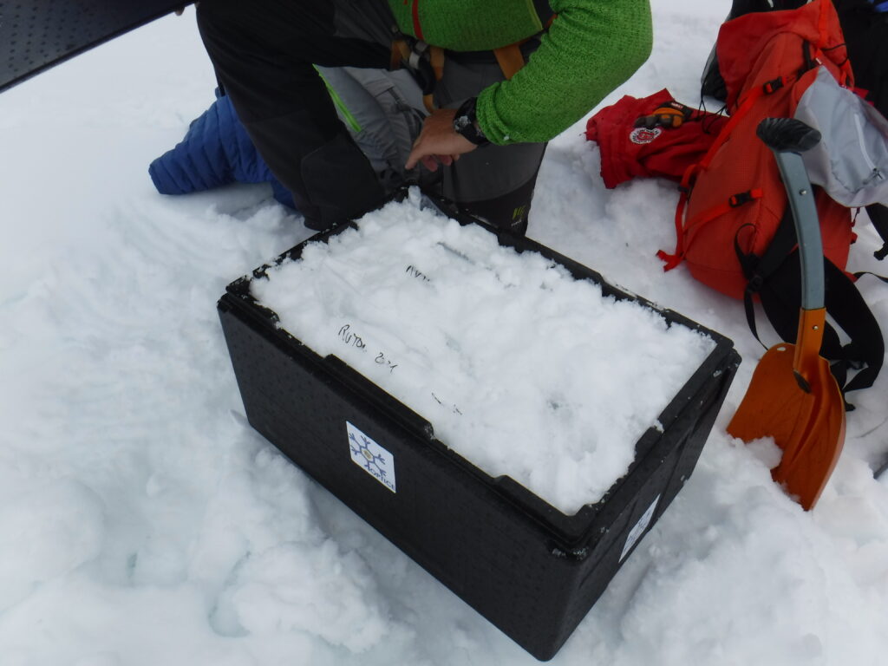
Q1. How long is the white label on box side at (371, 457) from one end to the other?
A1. approximately 10.9 cm

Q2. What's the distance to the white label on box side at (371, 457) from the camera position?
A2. approximately 114.9 cm

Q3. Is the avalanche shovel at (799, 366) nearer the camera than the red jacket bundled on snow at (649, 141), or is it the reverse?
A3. the avalanche shovel

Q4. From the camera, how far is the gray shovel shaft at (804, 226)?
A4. approximately 123.0 cm

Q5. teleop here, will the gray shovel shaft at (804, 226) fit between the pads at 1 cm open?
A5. nope

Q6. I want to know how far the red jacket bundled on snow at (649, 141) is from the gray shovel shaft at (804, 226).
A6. approximately 66.5 cm

